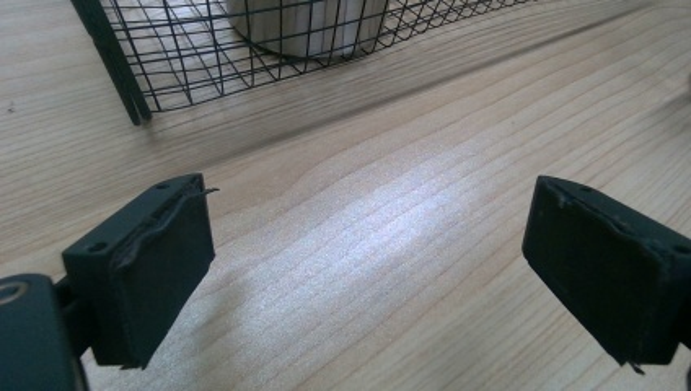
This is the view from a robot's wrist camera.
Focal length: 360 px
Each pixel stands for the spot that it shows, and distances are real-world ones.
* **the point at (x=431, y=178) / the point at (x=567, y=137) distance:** 3.3 inches
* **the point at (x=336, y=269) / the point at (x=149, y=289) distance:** 2.8 inches
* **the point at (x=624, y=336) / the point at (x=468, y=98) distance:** 5.7 inches
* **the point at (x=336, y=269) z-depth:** 5.1 inches
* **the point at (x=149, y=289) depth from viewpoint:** 2.6 inches
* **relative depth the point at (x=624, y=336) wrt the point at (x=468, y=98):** -4.8 inches
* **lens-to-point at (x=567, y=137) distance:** 7.1 inches
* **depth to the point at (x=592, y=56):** 8.7 inches
